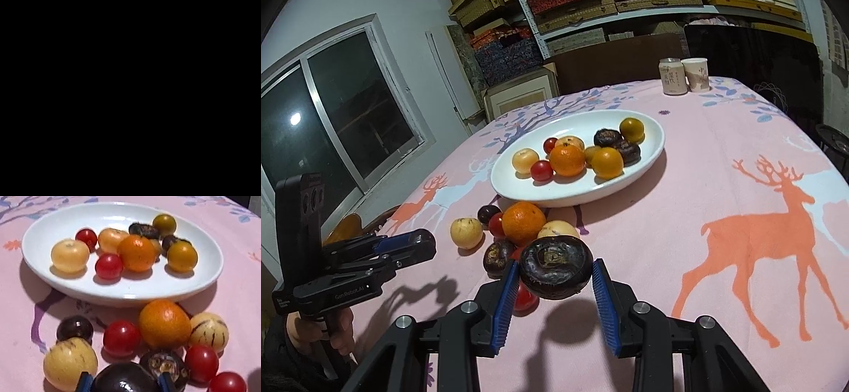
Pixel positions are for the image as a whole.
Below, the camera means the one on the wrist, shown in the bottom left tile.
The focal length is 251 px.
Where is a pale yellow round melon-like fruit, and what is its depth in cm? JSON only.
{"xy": [70, 359], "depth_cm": 16.8}
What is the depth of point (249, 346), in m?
0.24
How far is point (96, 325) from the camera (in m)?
0.24
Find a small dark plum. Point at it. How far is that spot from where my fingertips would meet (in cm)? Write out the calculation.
Where the fingertips would meet: pixel (124, 383), depth ≈ 13.1 cm
Small dark plum: pixel (75, 330), depth ≈ 20.6 cm
Forward = object depth - fingertip depth = 20.6 - 13.1 = 7.5 cm
Right of the fingertips ≈ -4.0 cm
Down from the fingertips ≈ -2.5 cm
Straight-line distance = √(forward² + right² + down²) = √(7.5² + (-4.0)² + (-2.5)²) = 8.9 cm
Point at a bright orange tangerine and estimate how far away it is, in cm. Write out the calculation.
Location: (164, 324)
Edges: (137, 324), (191, 324)
Apparent size = 191 - 137 = 54 px
Real size ≈ 4.5 cm
Distance = focal length × real size / apparent size = 251 × 4.5 / 54 = 20.9 cm
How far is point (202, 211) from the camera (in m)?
0.51
